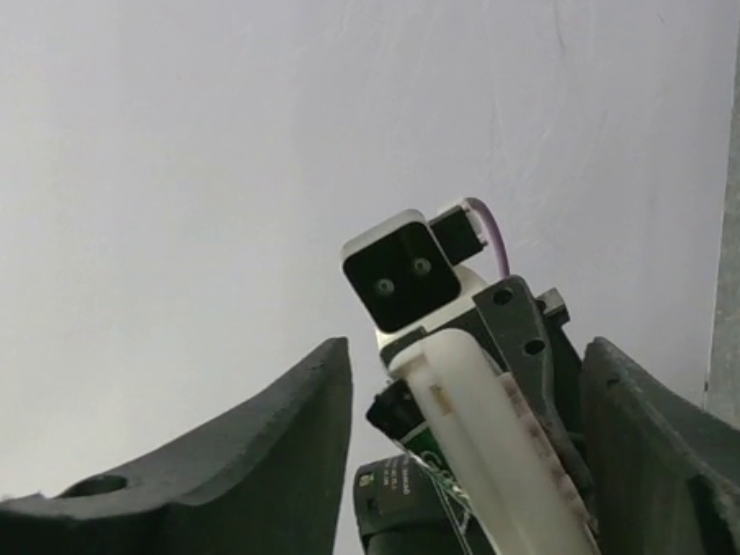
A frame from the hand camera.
| depth reading for point 407,126 (cm) | 69 |
| depth reading for point 523,103 (cm) | 68 |
| depth reading for point 172,386 (cm) | 75 |
| depth reading for point 608,369 (cm) | 12 |
